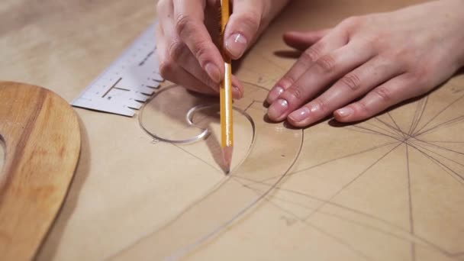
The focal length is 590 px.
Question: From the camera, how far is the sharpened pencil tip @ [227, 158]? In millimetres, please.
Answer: The camera is 377 millimetres from the sharpened pencil tip @ [227, 158].

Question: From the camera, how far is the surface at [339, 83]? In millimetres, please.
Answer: The camera is 413 millimetres from the surface at [339, 83].

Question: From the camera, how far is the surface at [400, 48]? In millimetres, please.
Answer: The camera is 421 millimetres from the surface at [400, 48].

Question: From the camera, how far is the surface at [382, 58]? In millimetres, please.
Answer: The camera is 419 millimetres from the surface at [382, 58].

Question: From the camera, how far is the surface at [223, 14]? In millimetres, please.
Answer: The camera is 408 millimetres from the surface at [223, 14].

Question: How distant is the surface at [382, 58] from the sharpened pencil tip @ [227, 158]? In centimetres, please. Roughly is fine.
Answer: It comes to 14 centimetres.

